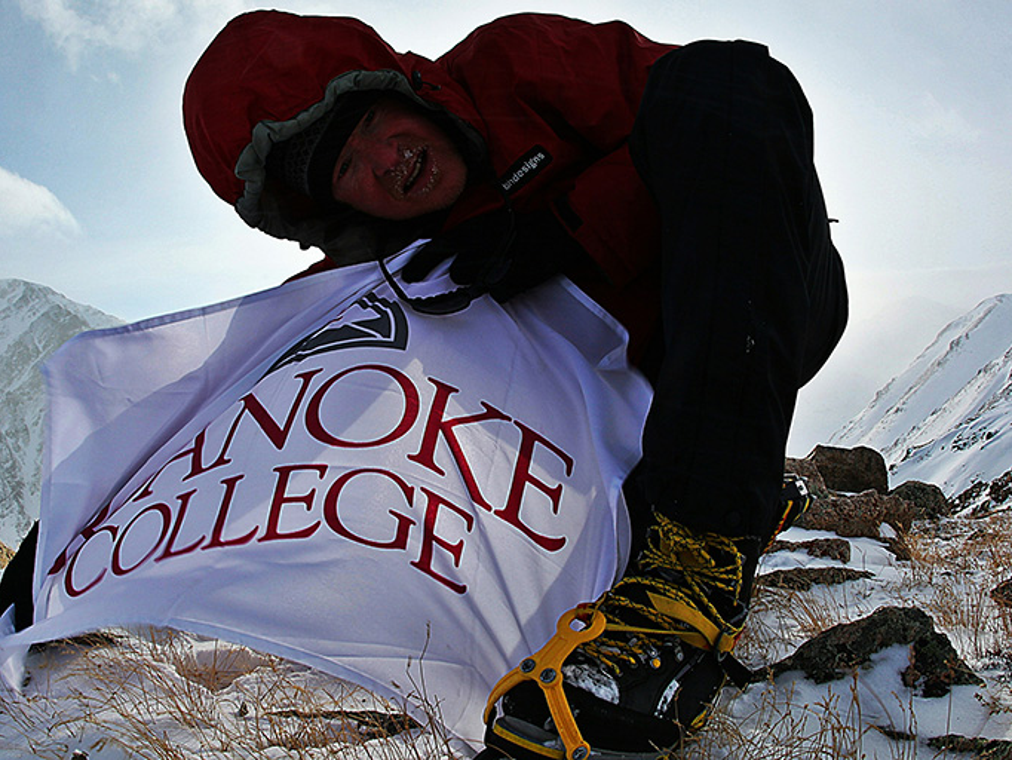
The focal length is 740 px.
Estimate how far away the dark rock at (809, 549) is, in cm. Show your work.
Opposite edges: (769, 549), (850, 559)
Real size ≈ 32.1 cm
Apparent size = √((850 − 769)² + (559 − 549)²) = 82 px
Depth = focal length × real size ÷ apparent size = 740 × 32.1 ÷ 82 = 289.7 cm
